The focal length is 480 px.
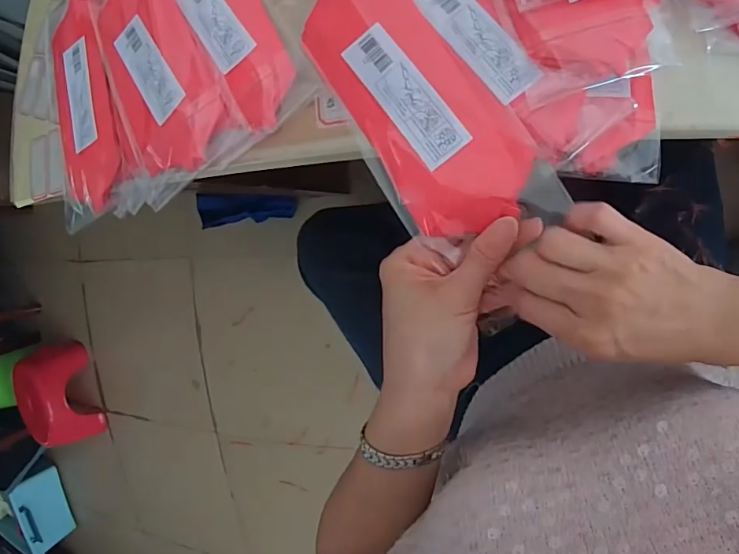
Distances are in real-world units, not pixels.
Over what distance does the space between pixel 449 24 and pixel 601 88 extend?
0.318 feet

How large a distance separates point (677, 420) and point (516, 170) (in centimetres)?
16.2

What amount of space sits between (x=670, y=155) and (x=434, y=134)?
35.3 centimetres

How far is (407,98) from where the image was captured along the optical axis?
26.3 centimetres

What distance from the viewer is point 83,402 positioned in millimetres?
1488

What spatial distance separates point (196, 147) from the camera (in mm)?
299

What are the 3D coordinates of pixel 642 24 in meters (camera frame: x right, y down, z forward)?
(0.147, -0.141, 0.209)

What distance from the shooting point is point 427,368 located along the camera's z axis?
250 millimetres

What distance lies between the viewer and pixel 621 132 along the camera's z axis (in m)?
0.234

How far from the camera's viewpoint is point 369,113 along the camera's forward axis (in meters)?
0.273

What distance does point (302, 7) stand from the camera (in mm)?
282

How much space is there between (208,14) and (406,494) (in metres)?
0.350

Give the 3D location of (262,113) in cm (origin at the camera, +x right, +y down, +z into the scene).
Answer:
(-7.2, -10.2, 29.4)

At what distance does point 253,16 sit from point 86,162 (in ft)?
0.588

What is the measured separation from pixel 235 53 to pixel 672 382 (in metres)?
0.350

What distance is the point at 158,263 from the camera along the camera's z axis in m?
1.345

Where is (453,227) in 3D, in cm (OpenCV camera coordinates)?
(4.7, -2.8, 26.8)

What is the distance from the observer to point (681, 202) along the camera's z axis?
17.65 inches
